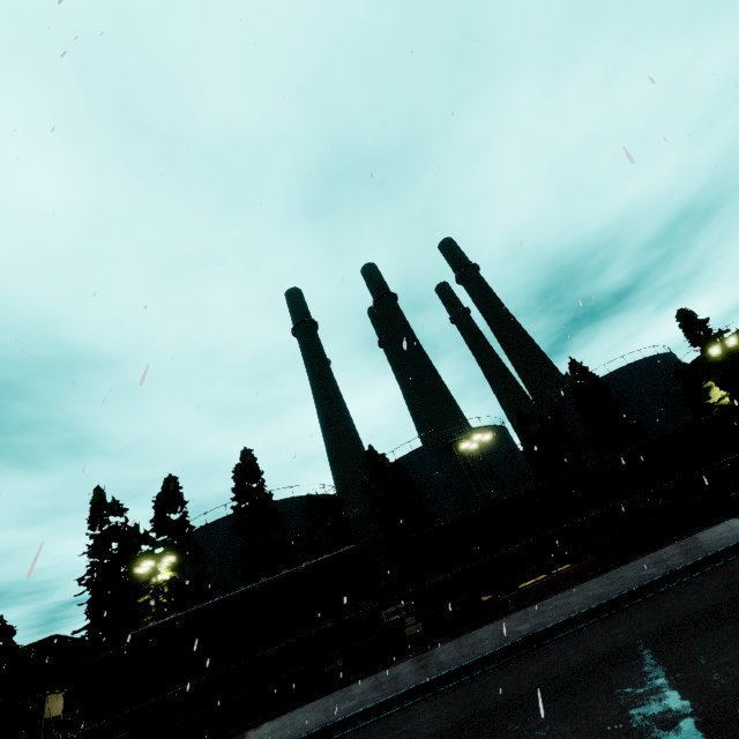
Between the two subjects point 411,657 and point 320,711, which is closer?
point 320,711

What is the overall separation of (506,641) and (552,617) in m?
1.82

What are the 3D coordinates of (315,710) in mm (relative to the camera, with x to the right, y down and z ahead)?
(-1795, 11406, 12352)

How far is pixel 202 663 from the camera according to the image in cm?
1617

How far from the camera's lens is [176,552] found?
26.7 metres

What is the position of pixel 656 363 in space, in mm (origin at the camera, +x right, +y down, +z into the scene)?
(30407, -673, 39156)

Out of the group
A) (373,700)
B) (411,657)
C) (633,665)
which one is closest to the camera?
(633,665)

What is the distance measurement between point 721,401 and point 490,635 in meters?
31.6

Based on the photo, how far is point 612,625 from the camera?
9.30 m

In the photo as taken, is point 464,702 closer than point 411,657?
Yes

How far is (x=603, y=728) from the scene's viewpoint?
16.5ft

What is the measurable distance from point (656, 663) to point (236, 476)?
98.6 ft

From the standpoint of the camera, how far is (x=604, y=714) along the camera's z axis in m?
5.37

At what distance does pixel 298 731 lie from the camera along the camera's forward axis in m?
10.5

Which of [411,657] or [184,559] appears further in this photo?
[184,559]

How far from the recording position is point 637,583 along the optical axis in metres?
11.2

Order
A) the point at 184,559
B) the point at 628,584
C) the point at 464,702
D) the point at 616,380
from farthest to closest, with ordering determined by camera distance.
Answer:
1. the point at 616,380
2. the point at 184,559
3. the point at 628,584
4. the point at 464,702

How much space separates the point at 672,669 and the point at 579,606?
6374mm

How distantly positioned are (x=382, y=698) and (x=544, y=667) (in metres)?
4.68

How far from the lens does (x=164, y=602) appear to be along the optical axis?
24.7m

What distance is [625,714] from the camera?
5.15 m

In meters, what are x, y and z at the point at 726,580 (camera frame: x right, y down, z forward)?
(8.79, 5.18, 9.09)

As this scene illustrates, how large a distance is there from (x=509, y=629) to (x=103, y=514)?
34063mm
